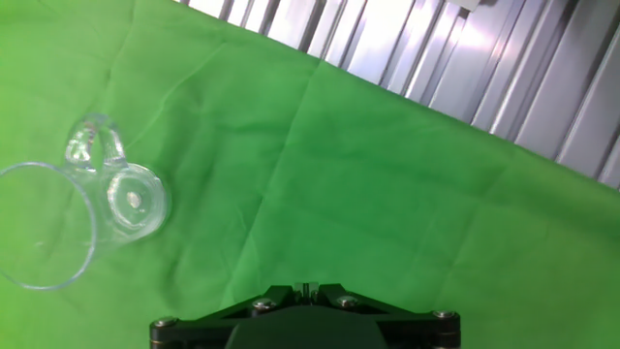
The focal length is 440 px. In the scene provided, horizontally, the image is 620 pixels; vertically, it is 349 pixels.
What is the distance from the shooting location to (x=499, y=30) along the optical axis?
0.380m

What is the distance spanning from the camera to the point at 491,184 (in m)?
0.385

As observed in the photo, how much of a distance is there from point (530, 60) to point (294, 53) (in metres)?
0.205

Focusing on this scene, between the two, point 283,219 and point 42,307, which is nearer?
point 283,219

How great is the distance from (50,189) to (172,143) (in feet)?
0.450

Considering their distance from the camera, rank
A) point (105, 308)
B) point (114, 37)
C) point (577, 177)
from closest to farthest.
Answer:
point (577, 177) → point (114, 37) → point (105, 308)

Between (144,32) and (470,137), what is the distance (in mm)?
313

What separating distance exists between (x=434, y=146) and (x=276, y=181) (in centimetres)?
14.8

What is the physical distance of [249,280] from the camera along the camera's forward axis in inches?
16.73

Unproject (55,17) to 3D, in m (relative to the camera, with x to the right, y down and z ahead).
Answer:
(-0.247, -0.146, 0.422)

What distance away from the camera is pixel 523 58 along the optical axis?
37.9 centimetres

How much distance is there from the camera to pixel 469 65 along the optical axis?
385 millimetres

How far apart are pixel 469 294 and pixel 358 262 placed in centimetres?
10.3

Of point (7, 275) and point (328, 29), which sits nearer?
point (328, 29)

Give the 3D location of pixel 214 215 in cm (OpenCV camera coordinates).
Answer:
(-9.5, 4.4, 42.4)

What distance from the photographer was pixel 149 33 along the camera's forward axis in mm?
413

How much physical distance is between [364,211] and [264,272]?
113 mm

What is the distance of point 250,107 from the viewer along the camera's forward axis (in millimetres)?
408

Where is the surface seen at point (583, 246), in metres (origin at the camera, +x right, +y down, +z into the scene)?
(0.234, 0.066, 0.381)

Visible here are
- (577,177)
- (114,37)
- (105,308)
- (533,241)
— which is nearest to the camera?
(577,177)

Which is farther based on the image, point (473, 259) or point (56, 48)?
point (56, 48)

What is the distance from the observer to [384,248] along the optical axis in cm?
40.6

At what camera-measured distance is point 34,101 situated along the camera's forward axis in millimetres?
435
